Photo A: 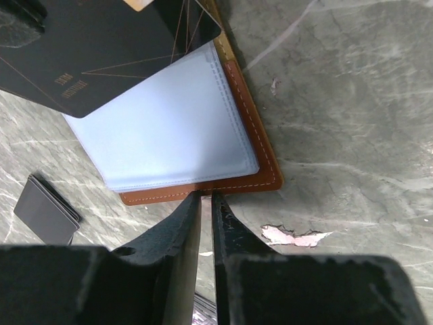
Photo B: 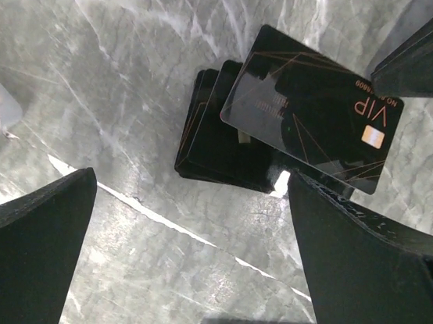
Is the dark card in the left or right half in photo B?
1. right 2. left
1
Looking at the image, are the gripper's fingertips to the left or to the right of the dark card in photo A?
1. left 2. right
2
